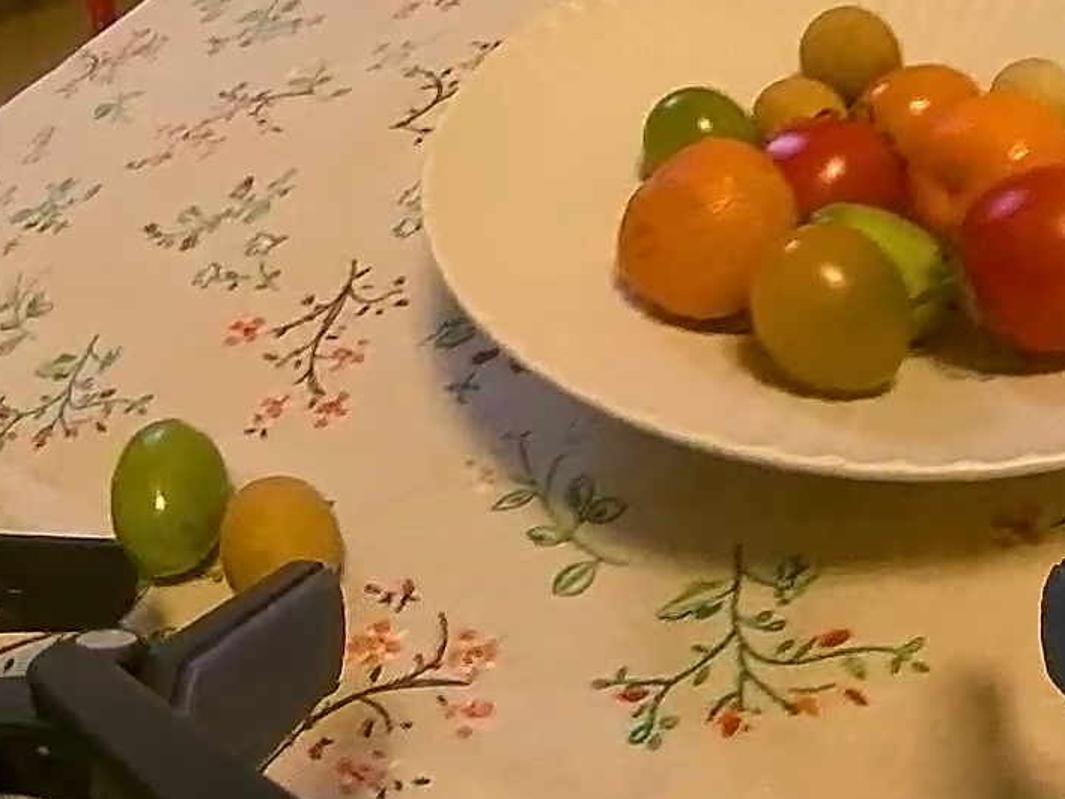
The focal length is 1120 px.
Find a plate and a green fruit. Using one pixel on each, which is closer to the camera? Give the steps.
Plate: pixel (530, 166), depth ≈ 25.9 cm
Green fruit: pixel (930, 282), depth ≈ 21.5 cm
Comparison: 21.5 < 25.9
Closer to the camera: green fruit
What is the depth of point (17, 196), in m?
0.356
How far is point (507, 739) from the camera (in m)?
0.184
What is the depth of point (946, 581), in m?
0.194
